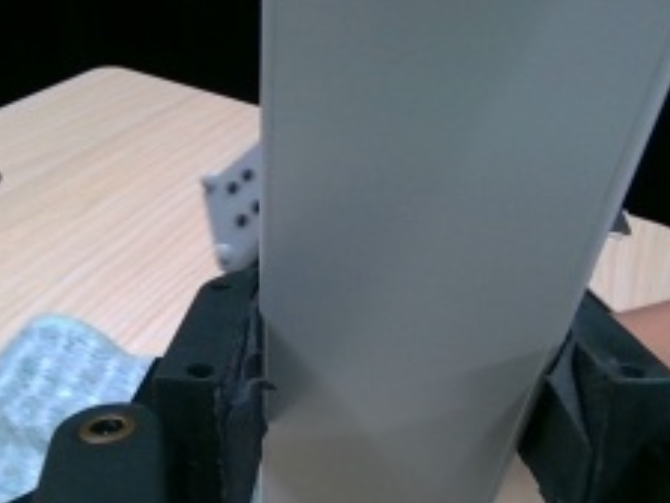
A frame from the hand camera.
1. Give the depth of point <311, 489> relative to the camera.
11.1 cm
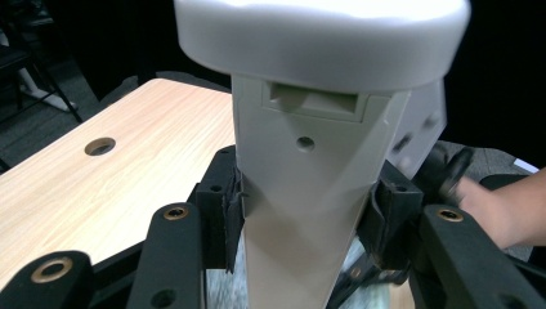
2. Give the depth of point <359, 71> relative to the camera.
4.7 cm
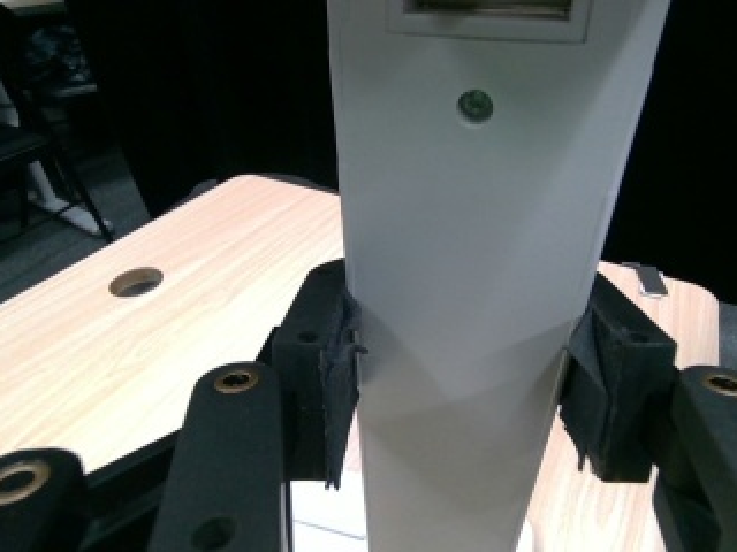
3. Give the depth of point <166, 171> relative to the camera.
156.1 cm
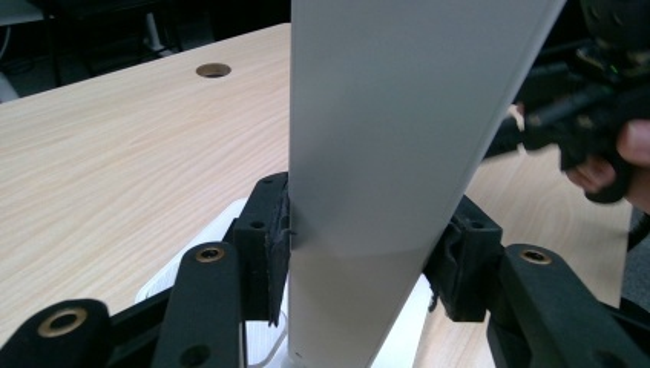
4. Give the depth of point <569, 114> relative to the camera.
17.8 cm
